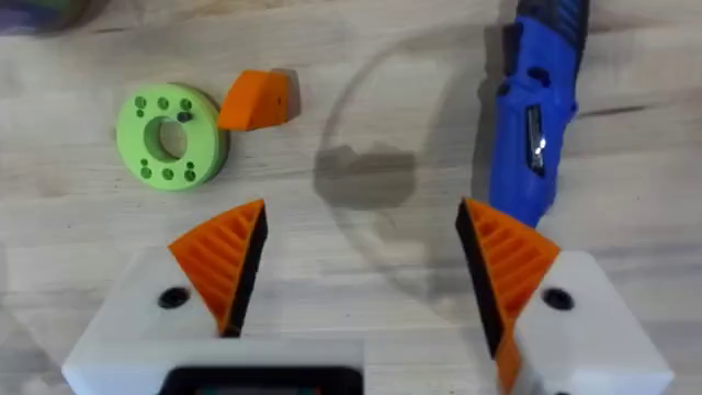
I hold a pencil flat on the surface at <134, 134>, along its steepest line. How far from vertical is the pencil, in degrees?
89
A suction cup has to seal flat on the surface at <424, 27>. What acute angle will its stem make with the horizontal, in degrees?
90
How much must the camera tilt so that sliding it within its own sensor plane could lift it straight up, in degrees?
75
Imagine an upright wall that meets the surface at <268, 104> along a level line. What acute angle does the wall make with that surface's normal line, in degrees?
90
